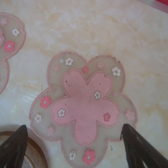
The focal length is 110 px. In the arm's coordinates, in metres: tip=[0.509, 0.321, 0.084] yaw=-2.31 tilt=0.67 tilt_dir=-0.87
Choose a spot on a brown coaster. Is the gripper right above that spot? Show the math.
Brown coaster: pixel (31, 158)
Where the gripper would land: (68, 115)
Offset right in the picture ~ -0.045 m
Offset up in the picture ~ -0.044 m
Picture right, in the arm's axes = (cos(yaw), sin(yaw)) = (cos(-2.31), sin(-2.31)) = (-0.674, -0.739)
Picture up, in the arm's axes = (-sin(yaw), cos(yaw)) = (0.739, -0.674)
Move = offset right * picture right + offset up * picture up = -0.045 * (-0.674, -0.739) + (-0.044) * (0.739, -0.674) = (-0.002, 0.063) m
Goal = tip + move = (0.509, 0.321) + (-0.002, 0.063) = (0.507, 0.384) m
Distance to move = sqrt((-0.002)**2 + 0.063**2) = 0.063 m
Lined up (within 0.02 m)? 0.063 >= 0.02, so no
